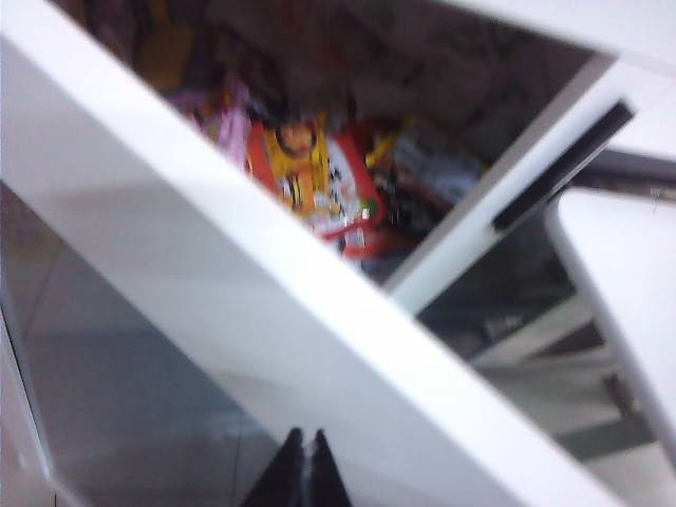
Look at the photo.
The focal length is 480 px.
Query: For this image, is the spot at x=289, y=459 less than 3.8 centimetres away from the camera? Reply YES or NO.
Result: NO
Query: What depth would a depth sensor at the camera report for the spot at x=407, y=214? (in cm)
Result: 64.5
Query: Does the camera see the spot at x=332, y=153 at a greater distance than the spot at x=633, y=39? Reply YES or NO.
Result: YES
